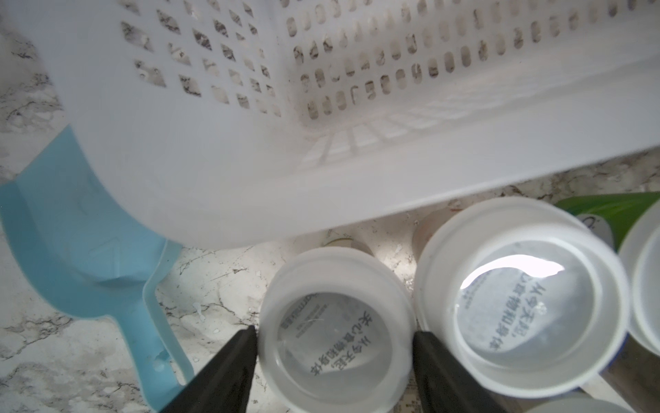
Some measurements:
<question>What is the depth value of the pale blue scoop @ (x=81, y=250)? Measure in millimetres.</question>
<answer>183</answer>
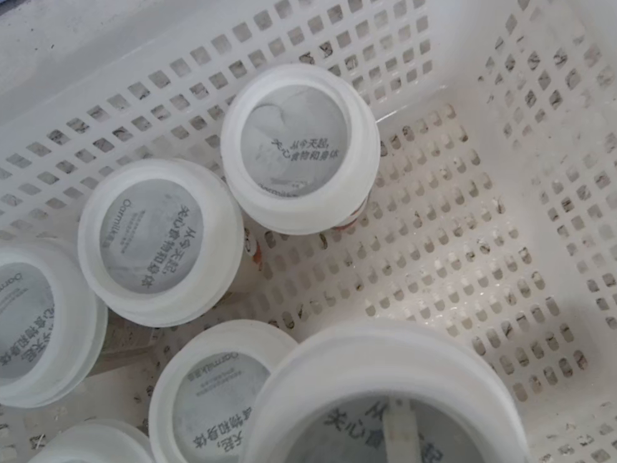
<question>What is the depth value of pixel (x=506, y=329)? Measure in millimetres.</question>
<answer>229</answer>
